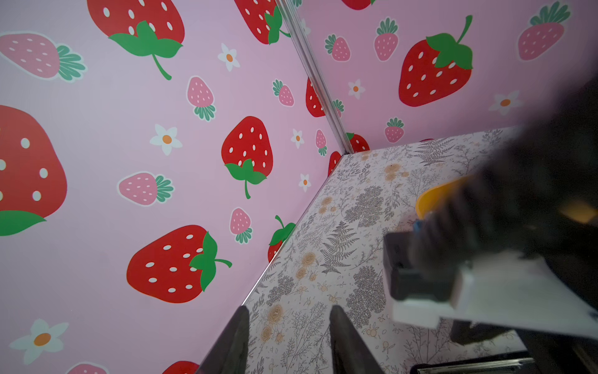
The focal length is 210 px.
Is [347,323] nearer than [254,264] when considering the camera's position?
Yes

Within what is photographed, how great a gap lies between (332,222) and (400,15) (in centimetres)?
54.5

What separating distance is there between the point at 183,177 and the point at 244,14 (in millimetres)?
484

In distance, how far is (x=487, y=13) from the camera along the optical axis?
468 millimetres

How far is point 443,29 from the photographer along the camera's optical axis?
0.52 m

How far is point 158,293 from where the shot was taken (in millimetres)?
465

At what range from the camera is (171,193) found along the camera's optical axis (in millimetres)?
485

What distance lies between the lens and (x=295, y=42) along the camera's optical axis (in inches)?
28.83

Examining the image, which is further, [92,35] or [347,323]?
[92,35]

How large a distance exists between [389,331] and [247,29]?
77.6 centimetres

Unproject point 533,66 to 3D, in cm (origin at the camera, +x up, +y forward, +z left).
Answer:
(27.9, 48.2, -56.0)

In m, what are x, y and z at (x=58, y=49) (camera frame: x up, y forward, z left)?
(0.243, 0.369, 0.410)

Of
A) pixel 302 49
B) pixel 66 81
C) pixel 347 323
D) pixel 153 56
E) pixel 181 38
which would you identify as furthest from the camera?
pixel 302 49

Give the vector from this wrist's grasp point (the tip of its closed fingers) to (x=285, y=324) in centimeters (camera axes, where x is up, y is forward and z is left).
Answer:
(-21.2, 36.3, 1.1)

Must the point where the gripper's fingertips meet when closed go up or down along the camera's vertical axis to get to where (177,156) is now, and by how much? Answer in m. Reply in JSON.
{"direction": "up", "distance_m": 0.138}

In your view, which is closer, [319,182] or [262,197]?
[262,197]

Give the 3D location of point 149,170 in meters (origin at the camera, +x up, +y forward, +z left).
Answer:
(0.052, 0.457, 0.309)

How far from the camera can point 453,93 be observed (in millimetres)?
592

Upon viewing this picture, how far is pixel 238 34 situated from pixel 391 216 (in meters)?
0.63

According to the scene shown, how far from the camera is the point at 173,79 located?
1.603ft

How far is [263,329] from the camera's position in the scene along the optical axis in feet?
1.56

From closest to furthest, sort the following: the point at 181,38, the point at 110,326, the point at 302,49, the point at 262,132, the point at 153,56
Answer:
the point at 110,326, the point at 153,56, the point at 181,38, the point at 262,132, the point at 302,49

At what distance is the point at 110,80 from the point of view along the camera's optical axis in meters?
0.41

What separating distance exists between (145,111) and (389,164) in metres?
0.67

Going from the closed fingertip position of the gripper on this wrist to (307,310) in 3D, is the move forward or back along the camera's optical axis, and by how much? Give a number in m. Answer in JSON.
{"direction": "forward", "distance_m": 0.357}

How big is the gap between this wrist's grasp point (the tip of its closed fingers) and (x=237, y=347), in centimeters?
2.8

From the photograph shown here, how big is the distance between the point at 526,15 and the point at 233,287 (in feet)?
2.93
